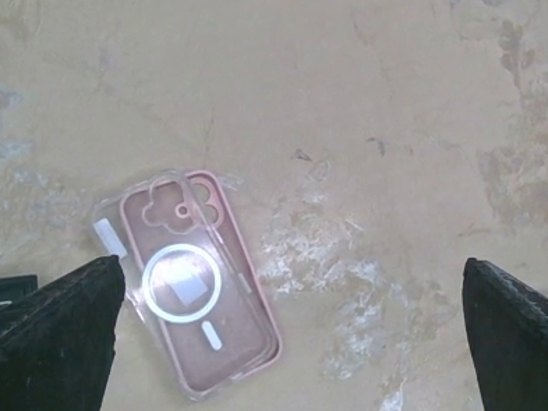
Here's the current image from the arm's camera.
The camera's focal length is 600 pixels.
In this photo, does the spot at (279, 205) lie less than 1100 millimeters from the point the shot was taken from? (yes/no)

Yes.

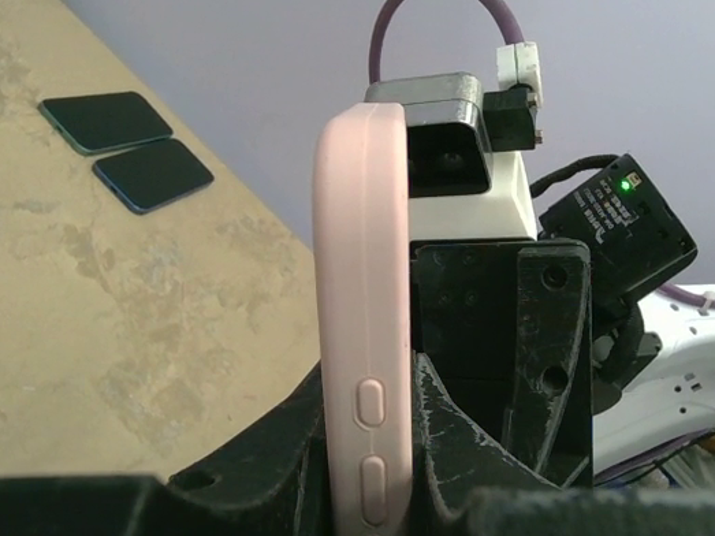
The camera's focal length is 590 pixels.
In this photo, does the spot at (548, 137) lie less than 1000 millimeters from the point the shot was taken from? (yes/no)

Yes.

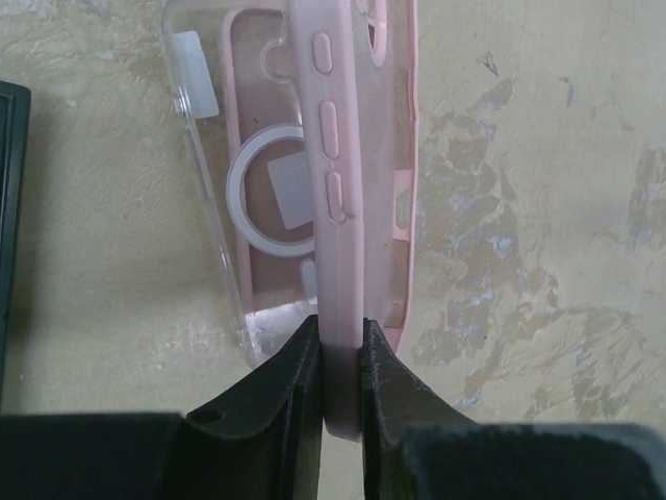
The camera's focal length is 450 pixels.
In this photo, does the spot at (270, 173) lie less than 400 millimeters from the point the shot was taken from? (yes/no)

Yes.

